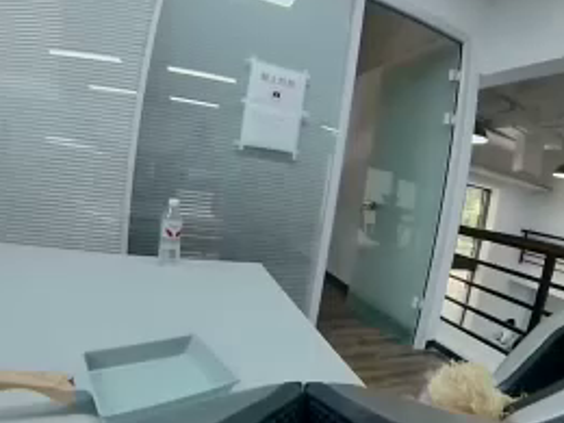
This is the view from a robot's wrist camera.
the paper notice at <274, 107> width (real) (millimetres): 308
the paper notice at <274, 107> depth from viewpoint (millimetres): 1595
